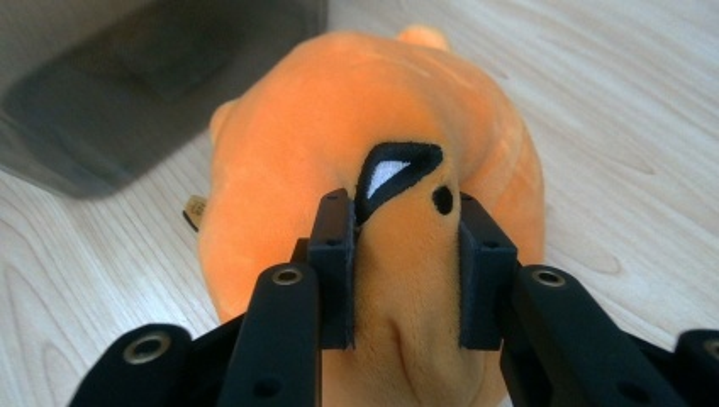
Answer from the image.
Prompt: How far is the spot at (473, 58) to the spot at (180, 319)?
A: 5 inches
B: 9 inches
C: 2 inches
D: 3 inches
Response: B

Prompt: From the camera, how far is the spot at (473, 58)?
A: 10 inches
B: 4 inches
Response: A

Prompt: For my depth test, please say which of the spot at (563, 307) and the spot at (572, 78) is the farther object.
A: the spot at (563, 307)
B: the spot at (572, 78)
Response: B

